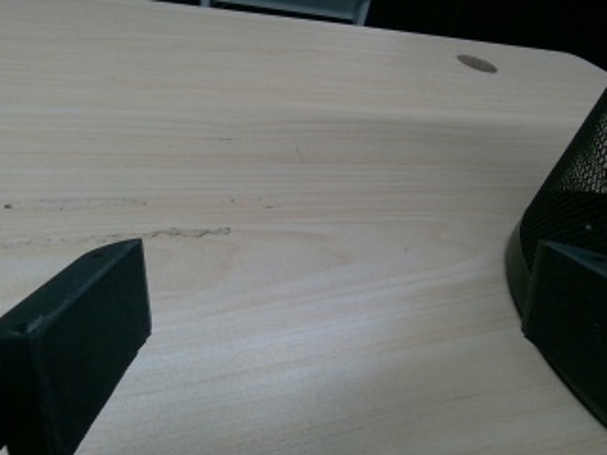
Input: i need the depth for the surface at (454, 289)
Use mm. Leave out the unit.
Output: 202
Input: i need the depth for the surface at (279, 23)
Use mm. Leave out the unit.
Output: 450
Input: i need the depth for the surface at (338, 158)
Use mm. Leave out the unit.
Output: 270
